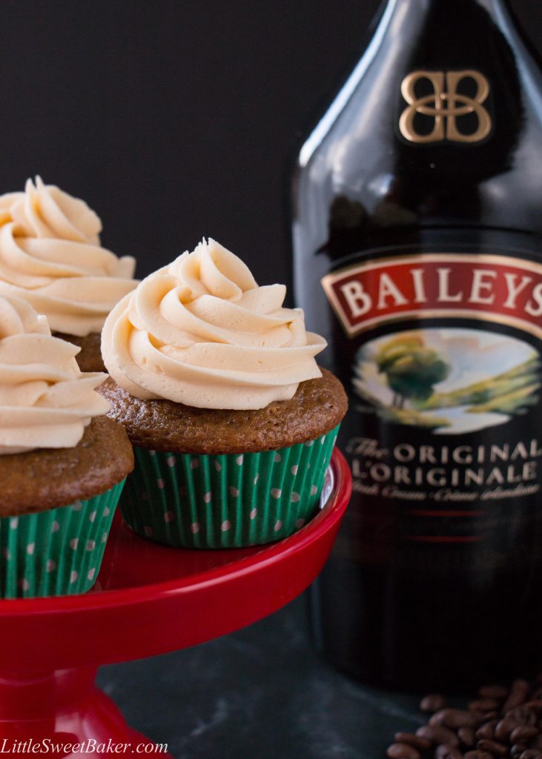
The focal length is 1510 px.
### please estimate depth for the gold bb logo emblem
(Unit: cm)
51.2

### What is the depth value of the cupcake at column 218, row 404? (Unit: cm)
42.6

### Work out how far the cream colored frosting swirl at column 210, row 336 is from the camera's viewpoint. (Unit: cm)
42.9

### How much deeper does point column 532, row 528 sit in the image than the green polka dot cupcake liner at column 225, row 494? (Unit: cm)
11.2

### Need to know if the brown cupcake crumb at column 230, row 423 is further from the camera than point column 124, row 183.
No.

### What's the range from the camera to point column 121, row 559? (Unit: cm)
45.2

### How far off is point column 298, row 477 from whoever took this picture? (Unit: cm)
44.7

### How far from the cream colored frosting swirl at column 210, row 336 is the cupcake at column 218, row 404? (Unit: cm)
2.0

